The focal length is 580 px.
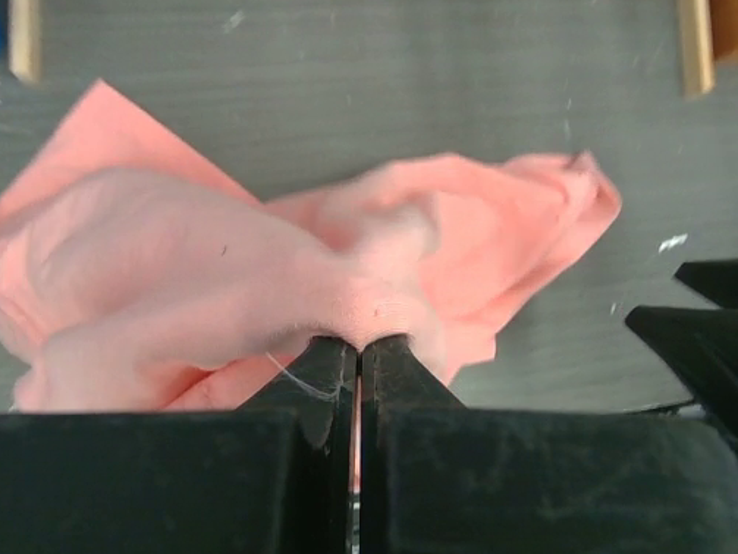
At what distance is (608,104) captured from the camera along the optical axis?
539 mm

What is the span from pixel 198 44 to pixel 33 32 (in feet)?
0.40

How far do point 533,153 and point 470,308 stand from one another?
0.16 metres

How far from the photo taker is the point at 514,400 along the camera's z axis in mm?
512

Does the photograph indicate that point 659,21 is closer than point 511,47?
No

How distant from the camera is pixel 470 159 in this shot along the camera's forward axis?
19.98 inches

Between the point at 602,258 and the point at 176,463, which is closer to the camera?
the point at 176,463

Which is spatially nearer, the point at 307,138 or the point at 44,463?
the point at 44,463

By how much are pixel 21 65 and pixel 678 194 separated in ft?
1.90

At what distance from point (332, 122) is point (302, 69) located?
5.1 cm

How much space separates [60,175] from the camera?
17.03 inches

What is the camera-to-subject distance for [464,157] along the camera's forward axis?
50.7 cm

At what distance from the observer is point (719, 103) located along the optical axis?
1.855ft

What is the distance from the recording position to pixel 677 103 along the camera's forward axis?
555mm

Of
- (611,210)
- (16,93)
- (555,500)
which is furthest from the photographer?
(611,210)

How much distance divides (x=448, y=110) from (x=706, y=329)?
0.30m

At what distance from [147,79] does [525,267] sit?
13.50 inches

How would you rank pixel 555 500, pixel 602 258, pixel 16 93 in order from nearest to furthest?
pixel 555 500 → pixel 16 93 → pixel 602 258

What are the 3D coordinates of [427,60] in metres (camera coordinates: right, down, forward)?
(0.052, -0.192, 0.501)

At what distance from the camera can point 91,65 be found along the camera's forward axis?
442 mm

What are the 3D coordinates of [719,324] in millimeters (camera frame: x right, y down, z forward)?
(166, 22, 272)

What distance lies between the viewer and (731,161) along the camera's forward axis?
0.57 metres

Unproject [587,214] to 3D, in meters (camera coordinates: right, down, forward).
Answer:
(0.188, -0.054, 0.494)
